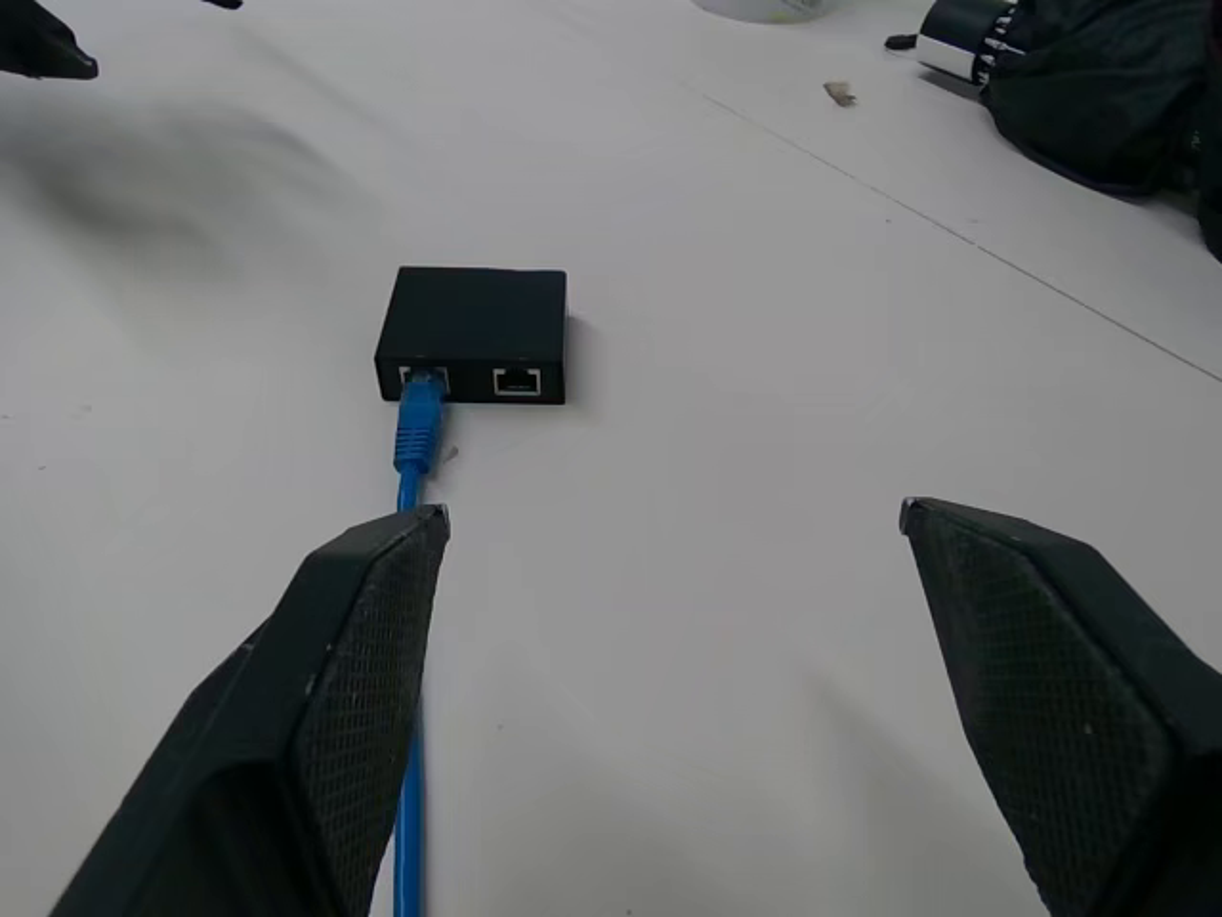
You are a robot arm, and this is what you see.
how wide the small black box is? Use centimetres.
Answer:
About 5.1 cm
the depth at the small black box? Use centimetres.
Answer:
About 21.9 cm
